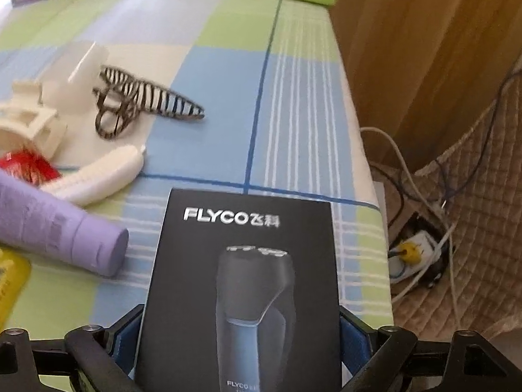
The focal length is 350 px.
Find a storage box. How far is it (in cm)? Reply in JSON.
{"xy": [240, 326], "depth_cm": 11.7}
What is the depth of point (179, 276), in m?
0.128
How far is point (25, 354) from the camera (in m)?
0.070
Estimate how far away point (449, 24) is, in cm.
48.3
